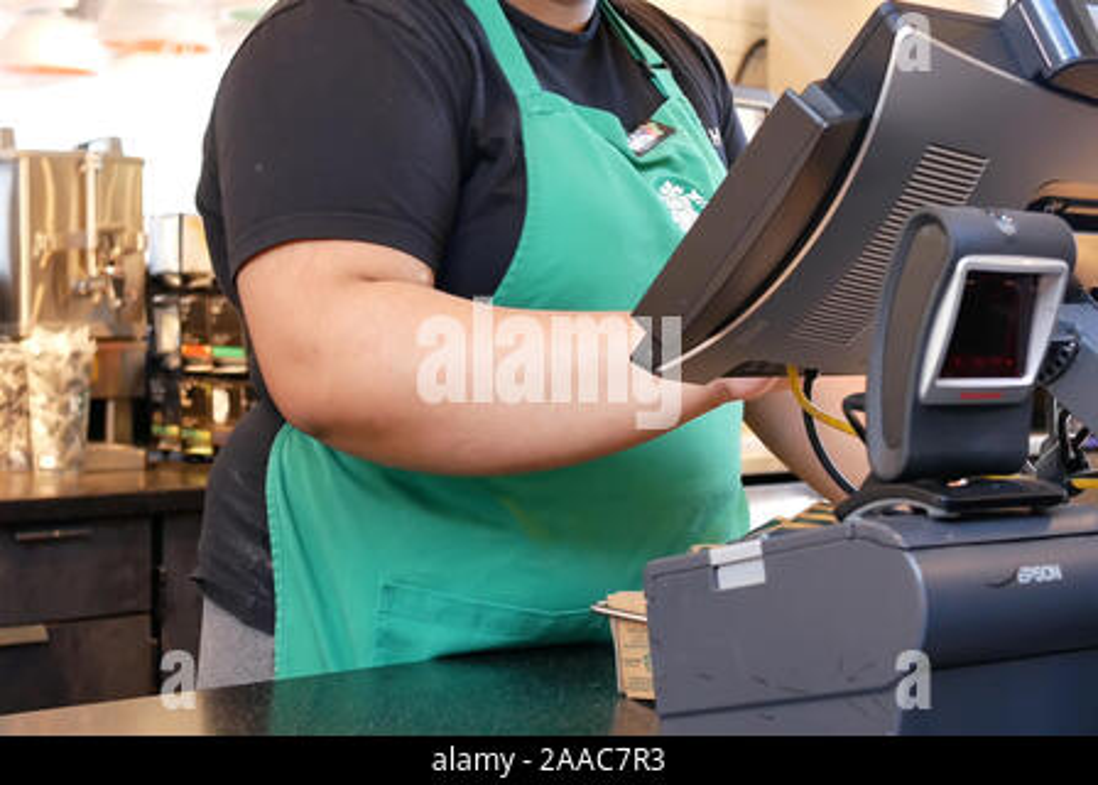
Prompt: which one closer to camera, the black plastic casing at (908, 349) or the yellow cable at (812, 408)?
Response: The black plastic casing.

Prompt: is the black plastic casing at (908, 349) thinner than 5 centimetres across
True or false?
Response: False.

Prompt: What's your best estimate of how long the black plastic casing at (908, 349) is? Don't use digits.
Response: Fourteen centimetres.

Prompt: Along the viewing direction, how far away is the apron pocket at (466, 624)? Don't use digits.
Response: One hundred fifty-seven centimetres.

